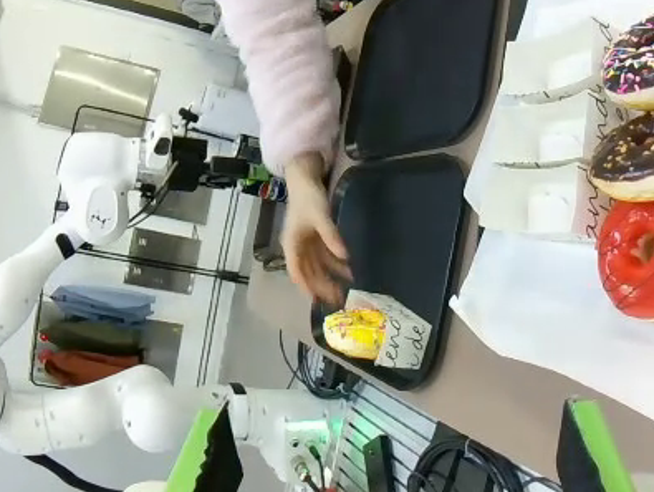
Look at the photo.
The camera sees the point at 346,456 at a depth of ninety-three centimetres.
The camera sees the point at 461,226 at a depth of fifty-six centimetres.
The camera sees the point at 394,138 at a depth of seventy-two centimetres.
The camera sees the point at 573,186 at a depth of thirty-six centimetres.
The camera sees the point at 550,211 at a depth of thirty-eight centimetres.
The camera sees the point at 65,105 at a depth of three hundred fifty-four centimetres.
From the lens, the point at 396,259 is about sixty-six centimetres away.
